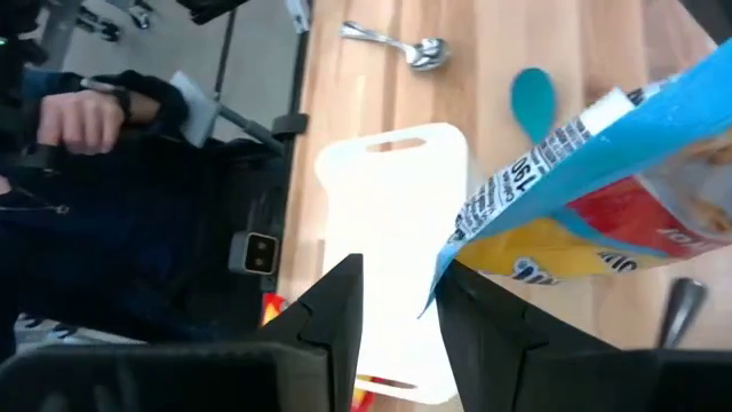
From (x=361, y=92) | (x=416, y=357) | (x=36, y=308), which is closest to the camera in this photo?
(x=416, y=357)

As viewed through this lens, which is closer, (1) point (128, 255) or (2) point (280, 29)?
(1) point (128, 255)

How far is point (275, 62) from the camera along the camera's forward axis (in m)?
1.987

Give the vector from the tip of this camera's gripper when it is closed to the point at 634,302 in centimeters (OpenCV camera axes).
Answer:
(17.7, 4.9, 14.8)

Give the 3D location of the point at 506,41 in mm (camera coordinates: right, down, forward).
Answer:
(135, -159, 355)

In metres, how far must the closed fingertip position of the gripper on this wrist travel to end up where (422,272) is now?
0.242

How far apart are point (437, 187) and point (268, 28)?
2097 millimetres

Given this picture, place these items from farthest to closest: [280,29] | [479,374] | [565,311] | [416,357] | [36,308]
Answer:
[280,29], [36,308], [416,357], [565,311], [479,374]

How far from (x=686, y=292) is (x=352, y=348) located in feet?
0.879

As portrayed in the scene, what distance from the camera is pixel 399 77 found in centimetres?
41.3

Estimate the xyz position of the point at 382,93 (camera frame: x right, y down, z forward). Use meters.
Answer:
(0.019, -0.129, 0.421)

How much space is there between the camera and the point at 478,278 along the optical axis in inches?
3.37

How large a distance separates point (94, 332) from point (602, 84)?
937 mm

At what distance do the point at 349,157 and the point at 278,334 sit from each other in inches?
11.48

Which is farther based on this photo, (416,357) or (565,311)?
(416,357)

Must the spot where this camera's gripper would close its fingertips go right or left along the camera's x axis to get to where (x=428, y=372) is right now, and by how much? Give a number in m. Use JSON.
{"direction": "right", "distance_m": 0.036}

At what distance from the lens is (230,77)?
2.195 meters

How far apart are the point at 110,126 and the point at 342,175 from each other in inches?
15.05

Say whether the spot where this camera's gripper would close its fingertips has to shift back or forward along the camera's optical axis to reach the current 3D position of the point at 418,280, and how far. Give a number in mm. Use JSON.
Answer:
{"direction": "forward", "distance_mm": 235}

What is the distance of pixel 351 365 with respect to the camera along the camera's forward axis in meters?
0.086

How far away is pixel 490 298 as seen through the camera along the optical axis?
7.5 cm

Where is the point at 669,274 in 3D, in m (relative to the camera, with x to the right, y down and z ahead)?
(0.207, 0.046, 0.250)

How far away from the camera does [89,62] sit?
9.581 ft

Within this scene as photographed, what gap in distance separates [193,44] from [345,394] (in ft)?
9.726

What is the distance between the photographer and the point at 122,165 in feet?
2.342

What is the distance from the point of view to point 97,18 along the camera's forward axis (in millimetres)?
2914

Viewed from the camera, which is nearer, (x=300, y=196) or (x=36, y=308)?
(x=300, y=196)
